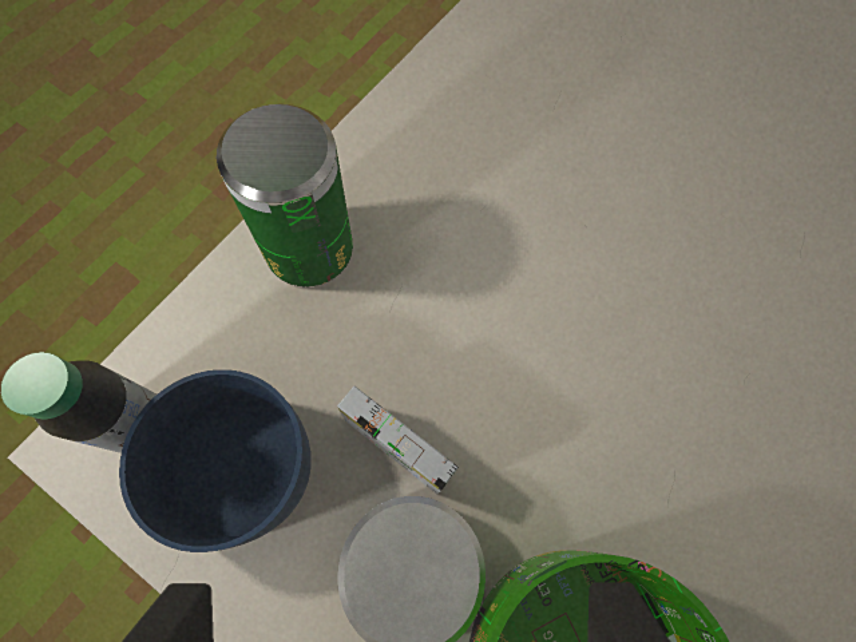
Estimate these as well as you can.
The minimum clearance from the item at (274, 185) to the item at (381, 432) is 92 millimetres.
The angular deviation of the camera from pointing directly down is 20 degrees.
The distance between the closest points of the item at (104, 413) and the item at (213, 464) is 4 millimetres.
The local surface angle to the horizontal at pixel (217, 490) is 0 degrees.
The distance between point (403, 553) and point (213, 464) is 138 millimetres.
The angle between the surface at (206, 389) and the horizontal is 87 degrees.
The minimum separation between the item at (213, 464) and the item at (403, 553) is 37 millimetres.
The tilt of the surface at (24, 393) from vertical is 90 degrees.
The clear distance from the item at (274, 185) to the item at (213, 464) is 81 millimetres.
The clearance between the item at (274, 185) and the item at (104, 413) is 113 millimetres.
